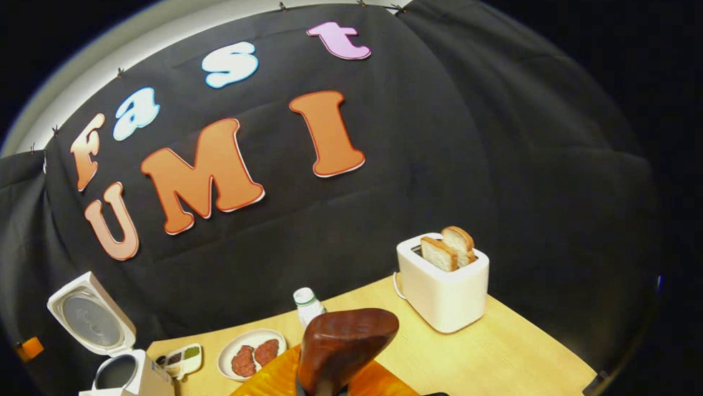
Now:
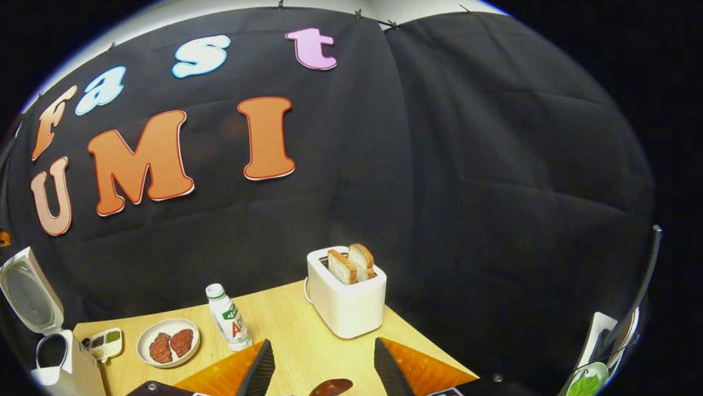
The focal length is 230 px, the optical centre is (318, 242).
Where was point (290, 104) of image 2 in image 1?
[342, 96]
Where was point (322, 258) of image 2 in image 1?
[415, 248]
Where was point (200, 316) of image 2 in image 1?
[287, 324]
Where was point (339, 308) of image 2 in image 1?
[440, 300]
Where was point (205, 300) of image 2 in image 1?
[293, 306]
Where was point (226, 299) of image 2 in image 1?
[316, 303]
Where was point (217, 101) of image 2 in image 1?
[266, 104]
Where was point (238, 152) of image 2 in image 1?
[302, 151]
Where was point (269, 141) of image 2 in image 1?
[332, 135]
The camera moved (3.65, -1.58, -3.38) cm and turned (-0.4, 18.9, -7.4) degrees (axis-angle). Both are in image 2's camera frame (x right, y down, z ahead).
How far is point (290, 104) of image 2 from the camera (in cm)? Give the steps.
In image 1: (342, 96)
Lens distortion: too large to triangulate
Depth by eye ~ 62.9 cm
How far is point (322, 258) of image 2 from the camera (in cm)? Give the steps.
In image 1: (415, 248)
Lens distortion: too large to triangulate
Depth by eye ~ 54.5 cm
